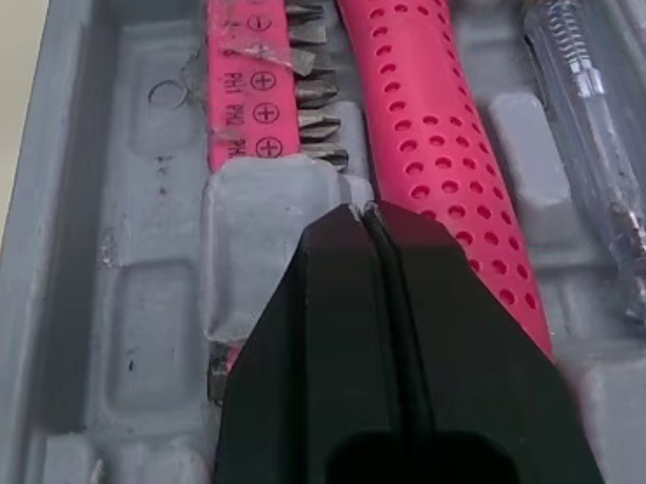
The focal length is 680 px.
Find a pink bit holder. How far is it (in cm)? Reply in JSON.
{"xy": [434, 157], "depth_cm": 11.3}
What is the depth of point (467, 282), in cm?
7.5
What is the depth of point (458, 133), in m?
0.116
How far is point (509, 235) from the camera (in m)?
0.107
